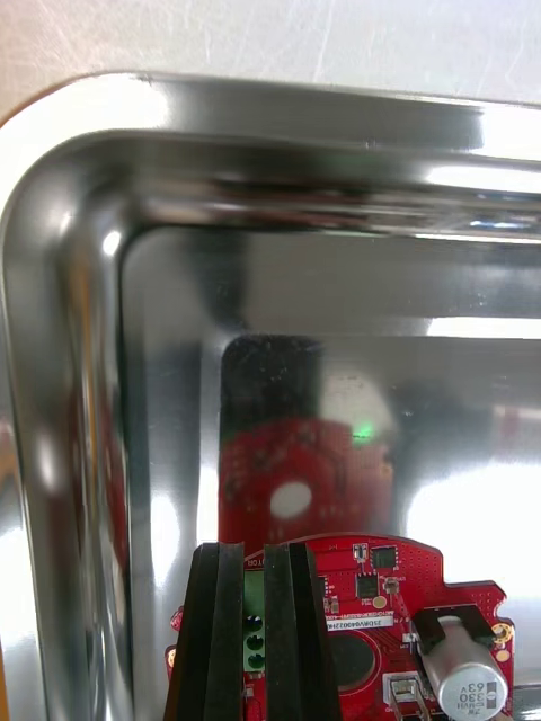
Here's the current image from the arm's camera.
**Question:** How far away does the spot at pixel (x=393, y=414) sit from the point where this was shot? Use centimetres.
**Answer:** The depth is 14.3 cm.

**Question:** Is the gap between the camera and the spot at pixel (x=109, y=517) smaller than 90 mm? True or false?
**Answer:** false

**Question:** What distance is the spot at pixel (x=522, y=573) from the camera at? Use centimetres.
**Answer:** Roughly 16.5 cm.

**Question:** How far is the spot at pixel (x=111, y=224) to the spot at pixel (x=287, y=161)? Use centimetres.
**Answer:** roughly 5.0 cm

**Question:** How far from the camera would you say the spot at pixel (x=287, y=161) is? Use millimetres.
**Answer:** Around 98 mm.

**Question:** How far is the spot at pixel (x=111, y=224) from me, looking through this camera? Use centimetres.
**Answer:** Depth: 11.6 cm.

